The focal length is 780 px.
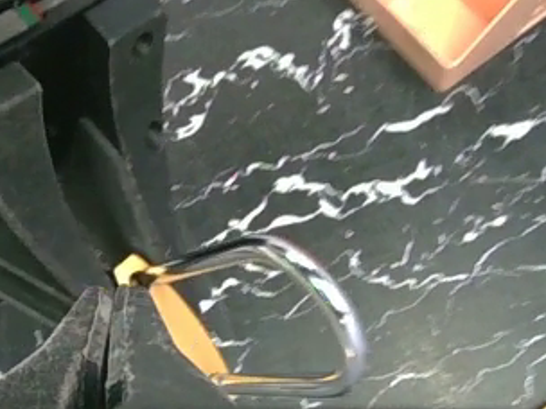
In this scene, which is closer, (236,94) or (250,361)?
(250,361)

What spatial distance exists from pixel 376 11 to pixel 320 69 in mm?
58

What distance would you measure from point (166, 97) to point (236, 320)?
184 millimetres

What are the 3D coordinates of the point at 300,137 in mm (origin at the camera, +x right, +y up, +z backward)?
(18, 51, -597)

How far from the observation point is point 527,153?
58.4cm

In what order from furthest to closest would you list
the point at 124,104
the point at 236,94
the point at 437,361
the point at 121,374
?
the point at 236,94 > the point at 437,361 > the point at 124,104 > the point at 121,374

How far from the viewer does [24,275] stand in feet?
0.769

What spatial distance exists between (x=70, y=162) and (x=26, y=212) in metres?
0.035

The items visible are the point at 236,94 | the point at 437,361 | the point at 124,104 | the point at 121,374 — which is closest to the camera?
the point at 121,374

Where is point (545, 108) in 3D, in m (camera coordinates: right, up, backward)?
(0.191, 0.069, -0.592)

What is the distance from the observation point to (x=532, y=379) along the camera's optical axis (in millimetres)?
540

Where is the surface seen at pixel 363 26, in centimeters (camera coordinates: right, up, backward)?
(6.7, 13.8, -61.9)

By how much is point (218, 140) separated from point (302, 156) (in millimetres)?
65

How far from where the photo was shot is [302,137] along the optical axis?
0.597 m

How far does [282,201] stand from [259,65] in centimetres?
11.3

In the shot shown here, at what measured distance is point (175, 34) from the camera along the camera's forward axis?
0.628 m

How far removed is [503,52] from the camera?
60.6 cm

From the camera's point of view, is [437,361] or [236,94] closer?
[437,361]

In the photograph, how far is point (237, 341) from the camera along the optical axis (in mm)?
557

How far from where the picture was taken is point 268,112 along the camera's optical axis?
60.4 cm

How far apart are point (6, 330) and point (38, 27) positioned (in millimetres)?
428

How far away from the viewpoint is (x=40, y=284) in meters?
0.235
